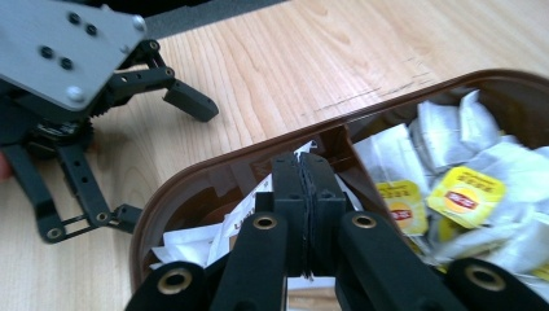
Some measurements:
[request] whether the surface at [365, 42] is farther from the viewer than the surface at [34, 138]
Yes or no?
[reply] Yes.
[request] Is it the case that the surface at [93, 209] is closer to the camera than the surface at [376, 65]? Yes or no?
[reply] Yes.
[request] Depth reading at the surface at [431, 26] in centimetres? A rough figure will do.
[reply] The surface at [431, 26] sits about 28 cm away.
[request] The surface at [263, 162] closer than the surface at [478, 14]? Yes or no?
[reply] Yes.
[request] How far are the surface at [365, 42] and the surface at [431, 26] from each other in centimetres? A rough figure will do.
[reply] It's about 7 cm.
[request] Estimate how far the surface at [478, 14] lies from the surface at [376, 65] in the physical scene. Measure in centimetres. A rough figure will do.
[reply] Estimated: 13 cm.
